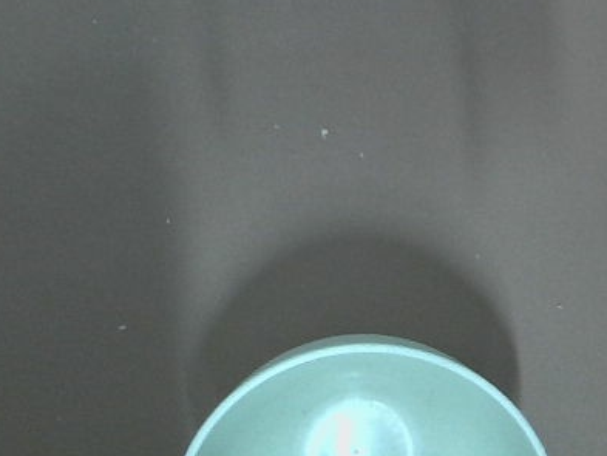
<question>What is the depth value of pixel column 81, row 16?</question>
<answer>about 0.276 m</answer>
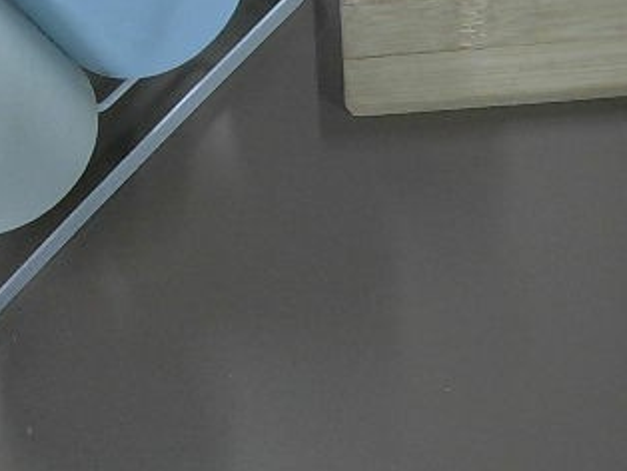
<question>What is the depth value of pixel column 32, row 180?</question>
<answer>about 0.302 m</answer>
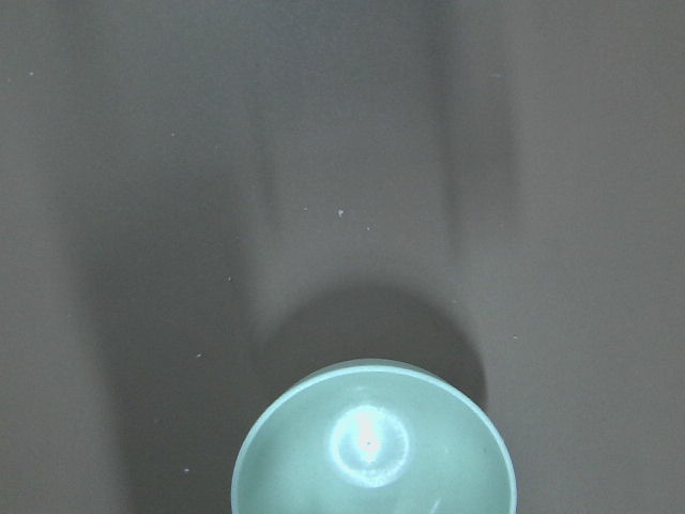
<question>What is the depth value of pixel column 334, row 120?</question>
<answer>about 0.266 m</answer>
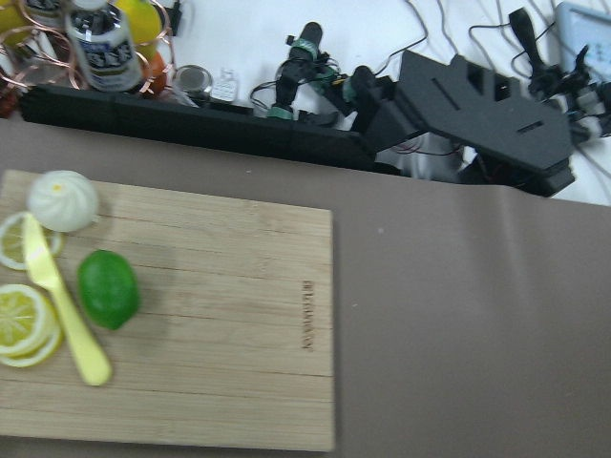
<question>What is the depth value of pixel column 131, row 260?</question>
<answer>about 0.436 m</answer>
